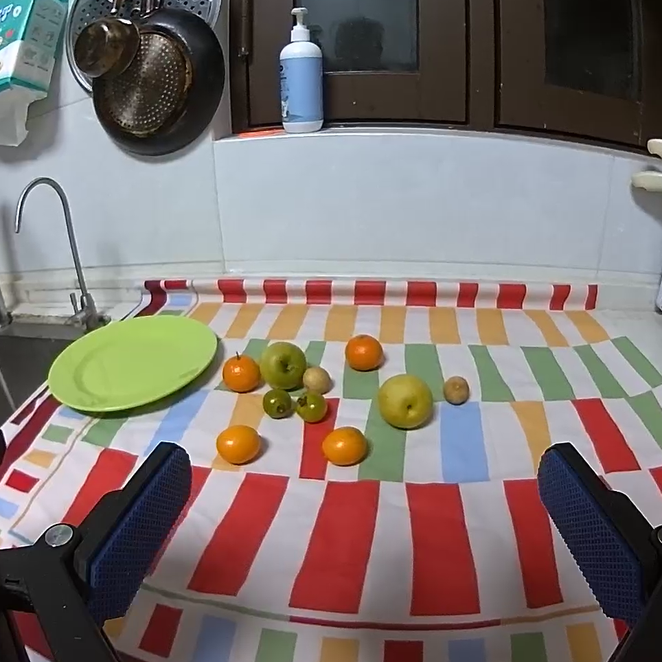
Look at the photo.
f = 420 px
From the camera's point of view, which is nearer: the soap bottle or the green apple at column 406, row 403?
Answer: green apple
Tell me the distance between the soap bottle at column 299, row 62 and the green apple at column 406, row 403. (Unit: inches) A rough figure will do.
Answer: 18
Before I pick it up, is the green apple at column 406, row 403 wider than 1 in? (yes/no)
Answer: yes
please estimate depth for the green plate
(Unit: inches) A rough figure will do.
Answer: 18
